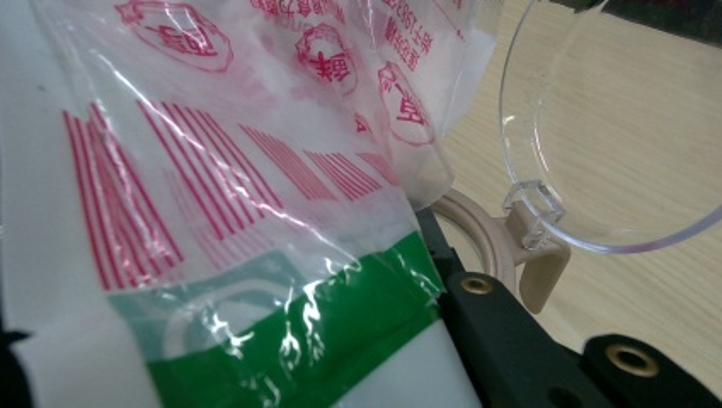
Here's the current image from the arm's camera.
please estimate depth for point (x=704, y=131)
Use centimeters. Around 28.9 cm.
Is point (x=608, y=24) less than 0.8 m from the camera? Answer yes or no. yes
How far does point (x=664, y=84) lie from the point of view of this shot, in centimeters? About 33.3 cm from the camera.
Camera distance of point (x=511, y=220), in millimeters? Estimated at 131 mm.
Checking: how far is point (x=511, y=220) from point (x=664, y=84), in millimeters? The distance is about 323 mm.
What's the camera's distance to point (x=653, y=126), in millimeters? Around 297 mm.
